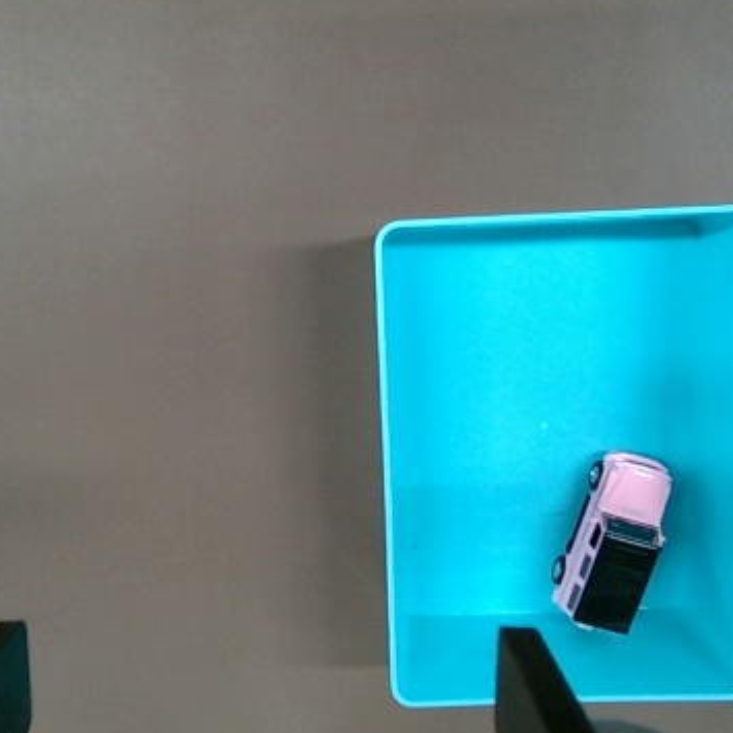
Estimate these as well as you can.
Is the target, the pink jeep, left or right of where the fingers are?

right

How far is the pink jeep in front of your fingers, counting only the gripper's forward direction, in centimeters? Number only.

37.1

